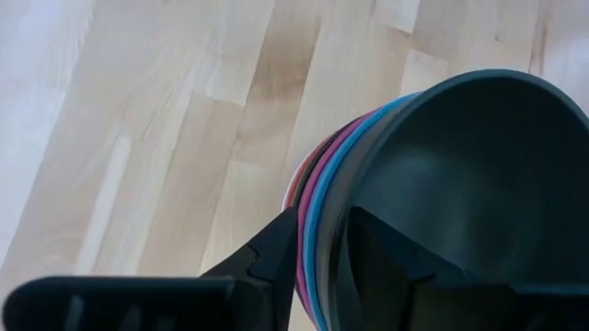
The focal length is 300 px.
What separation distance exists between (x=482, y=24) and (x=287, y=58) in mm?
218

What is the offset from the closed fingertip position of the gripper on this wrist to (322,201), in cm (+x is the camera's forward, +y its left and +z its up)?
(1.5, -0.1, 0.5)

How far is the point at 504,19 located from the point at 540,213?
0.870 feet

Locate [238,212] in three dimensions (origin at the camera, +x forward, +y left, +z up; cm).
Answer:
(25.9, 5.1, -3.8)

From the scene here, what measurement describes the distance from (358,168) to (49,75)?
0.888 feet

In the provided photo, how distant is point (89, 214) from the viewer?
0.24 m

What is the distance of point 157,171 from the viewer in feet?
0.82

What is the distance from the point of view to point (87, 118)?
242 mm

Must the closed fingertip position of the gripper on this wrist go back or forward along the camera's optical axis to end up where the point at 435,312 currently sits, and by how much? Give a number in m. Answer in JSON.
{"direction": "back", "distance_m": 0.059}

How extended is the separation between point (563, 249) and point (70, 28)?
374 mm

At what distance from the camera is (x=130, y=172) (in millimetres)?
245

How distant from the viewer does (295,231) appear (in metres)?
0.08

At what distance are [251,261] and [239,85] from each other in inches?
8.94

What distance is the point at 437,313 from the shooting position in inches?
1.97

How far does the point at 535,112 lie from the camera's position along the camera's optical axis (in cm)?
13.5

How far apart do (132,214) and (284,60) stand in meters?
0.19

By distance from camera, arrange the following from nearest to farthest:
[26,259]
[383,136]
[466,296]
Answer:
[466,296] < [383,136] < [26,259]

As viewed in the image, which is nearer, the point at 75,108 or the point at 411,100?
the point at 411,100

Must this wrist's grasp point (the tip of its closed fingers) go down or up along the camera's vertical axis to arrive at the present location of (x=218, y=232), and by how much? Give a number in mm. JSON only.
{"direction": "down", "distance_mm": 35}

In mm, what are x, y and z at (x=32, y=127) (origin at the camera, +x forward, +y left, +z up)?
(234, 210, 33)

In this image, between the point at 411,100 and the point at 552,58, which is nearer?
the point at 411,100

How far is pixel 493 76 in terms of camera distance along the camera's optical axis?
11.9 centimetres

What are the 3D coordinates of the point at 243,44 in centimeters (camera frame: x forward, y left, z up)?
(26.9, 4.9, 11.3)

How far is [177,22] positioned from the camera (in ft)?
0.85

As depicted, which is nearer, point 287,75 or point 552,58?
point 287,75

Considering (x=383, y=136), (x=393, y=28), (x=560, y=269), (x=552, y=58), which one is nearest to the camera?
(x=383, y=136)

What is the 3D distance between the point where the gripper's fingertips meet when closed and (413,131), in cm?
7.3
